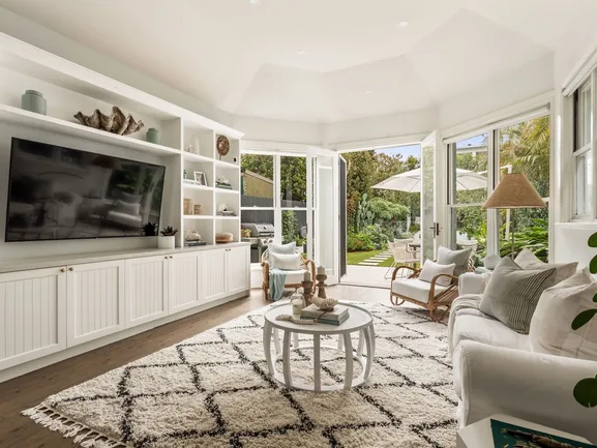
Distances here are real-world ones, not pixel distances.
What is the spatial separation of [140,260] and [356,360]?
2.23 metres

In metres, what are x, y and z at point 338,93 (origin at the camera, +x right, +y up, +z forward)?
(0.64, 2.08, 5.79)

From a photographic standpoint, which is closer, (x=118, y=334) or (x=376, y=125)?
(x=118, y=334)

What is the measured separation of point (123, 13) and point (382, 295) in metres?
4.74

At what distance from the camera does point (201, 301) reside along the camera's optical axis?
14.3ft

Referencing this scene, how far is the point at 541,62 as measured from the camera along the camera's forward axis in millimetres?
3779

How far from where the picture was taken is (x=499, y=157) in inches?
181

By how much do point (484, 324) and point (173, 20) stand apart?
13.1ft

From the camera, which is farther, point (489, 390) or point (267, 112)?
point (267, 112)

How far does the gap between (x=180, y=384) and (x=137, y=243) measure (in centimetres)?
221

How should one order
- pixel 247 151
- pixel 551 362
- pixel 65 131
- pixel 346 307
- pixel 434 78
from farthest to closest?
pixel 247 151 → pixel 434 78 → pixel 65 131 → pixel 346 307 → pixel 551 362

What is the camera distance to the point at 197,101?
4.98 meters

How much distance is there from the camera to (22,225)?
9.23ft

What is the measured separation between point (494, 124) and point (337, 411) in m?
3.99

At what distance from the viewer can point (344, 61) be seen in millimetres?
5084

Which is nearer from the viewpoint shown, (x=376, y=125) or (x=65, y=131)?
(x=65, y=131)

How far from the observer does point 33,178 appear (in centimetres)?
285

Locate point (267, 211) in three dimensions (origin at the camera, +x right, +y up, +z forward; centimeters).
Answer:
(-53, 21, 614)

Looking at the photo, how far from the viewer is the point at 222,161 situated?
16.6 feet

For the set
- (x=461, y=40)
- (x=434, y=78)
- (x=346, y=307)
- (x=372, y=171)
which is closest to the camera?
(x=346, y=307)

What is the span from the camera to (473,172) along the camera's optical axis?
5021 mm

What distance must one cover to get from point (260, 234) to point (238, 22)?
3.18 m

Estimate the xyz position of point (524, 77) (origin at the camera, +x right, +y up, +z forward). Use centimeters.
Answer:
(245, 160, 401)
